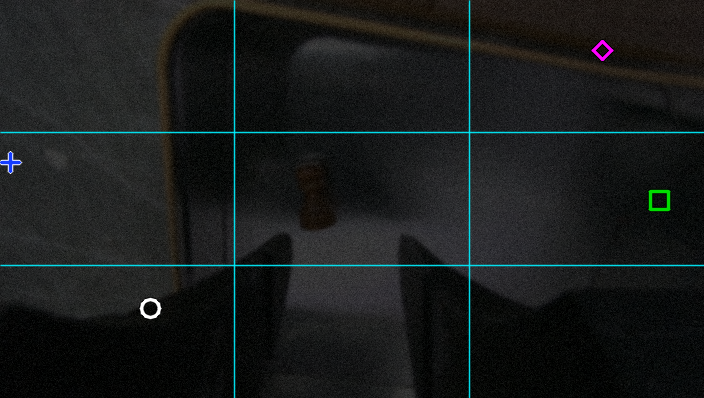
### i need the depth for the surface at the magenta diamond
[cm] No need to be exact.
about 12 centimetres

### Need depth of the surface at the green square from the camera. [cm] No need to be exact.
about 15 centimetres

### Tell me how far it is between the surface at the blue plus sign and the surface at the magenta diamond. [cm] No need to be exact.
about 25 centimetres

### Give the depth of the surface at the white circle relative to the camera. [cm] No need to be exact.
about 8 centimetres

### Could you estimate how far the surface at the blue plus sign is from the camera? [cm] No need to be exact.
about 16 centimetres

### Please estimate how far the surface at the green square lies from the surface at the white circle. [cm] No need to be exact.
about 18 centimetres

